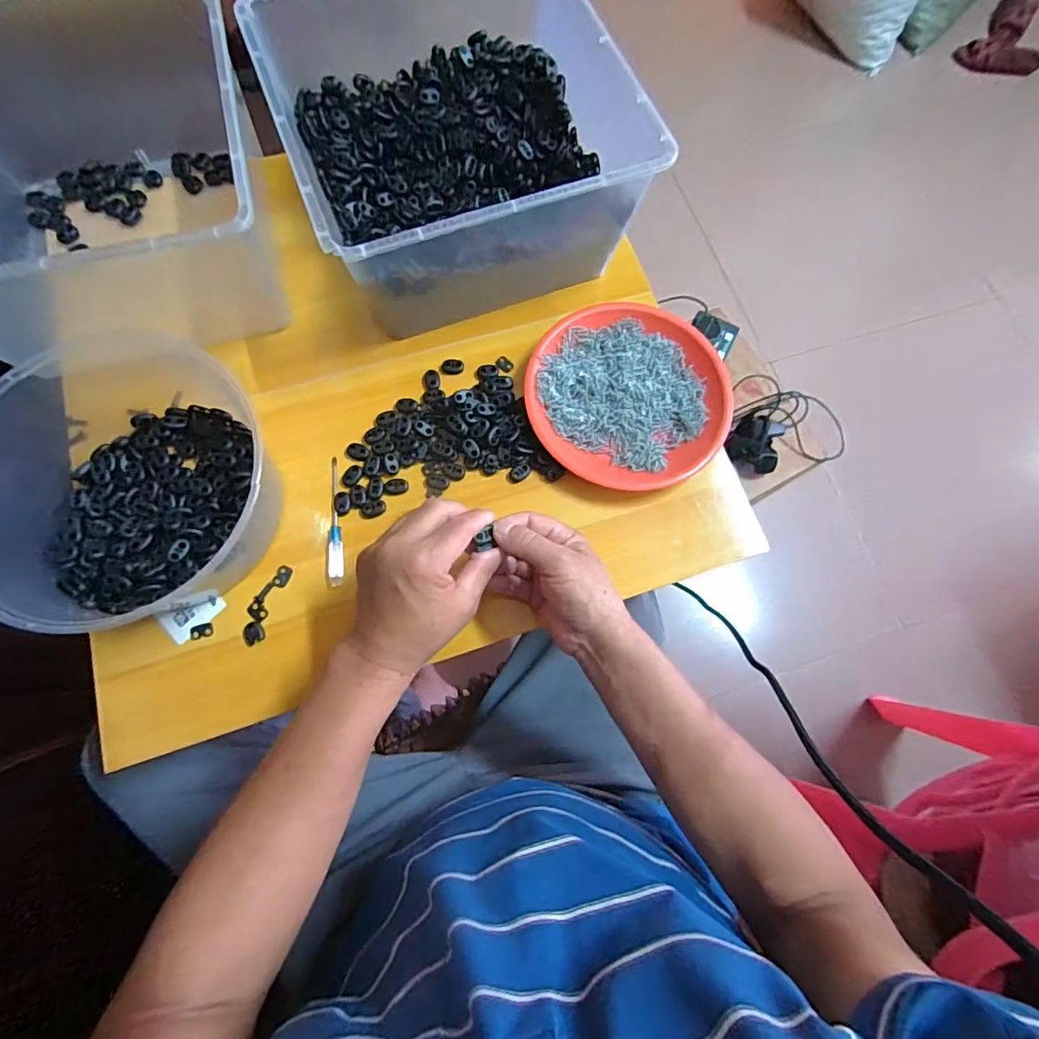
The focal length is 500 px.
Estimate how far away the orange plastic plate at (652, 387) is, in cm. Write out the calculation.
Opposite edges: (524, 397), (733, 397)
Actual size ≈ 20.3 cm
Size in pixels = 733 - 524 = 209 px
Depth = focal length × actual size / size in pixels = 500 × 20.3 / 209 = 48.6 cm
